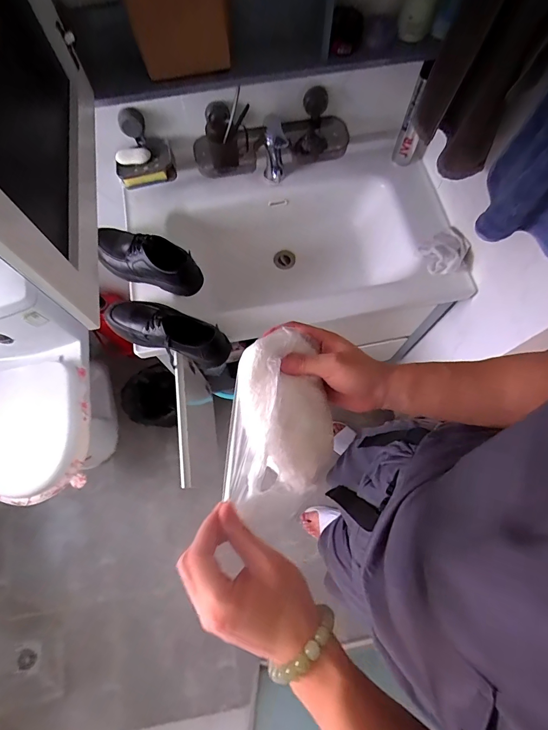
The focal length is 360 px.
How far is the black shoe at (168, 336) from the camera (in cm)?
74.1
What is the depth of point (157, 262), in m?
0.76
